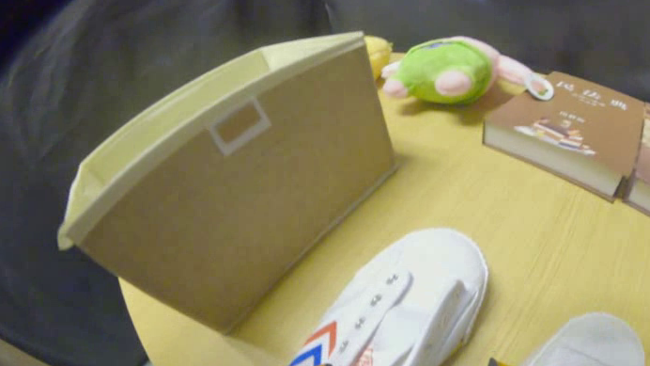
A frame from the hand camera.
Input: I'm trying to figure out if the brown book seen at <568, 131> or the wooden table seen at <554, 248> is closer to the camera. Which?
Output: Going with the wooden table.
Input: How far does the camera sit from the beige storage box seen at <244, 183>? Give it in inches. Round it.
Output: Roughly 9 in from the viewpoint.
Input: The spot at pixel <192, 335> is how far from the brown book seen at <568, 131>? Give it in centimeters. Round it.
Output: It's about 46 cm.
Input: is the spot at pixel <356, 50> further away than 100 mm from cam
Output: Yes
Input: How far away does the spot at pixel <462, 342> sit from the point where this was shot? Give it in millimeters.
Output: I'd say 162 mm.
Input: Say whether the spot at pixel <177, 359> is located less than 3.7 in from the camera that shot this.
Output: No
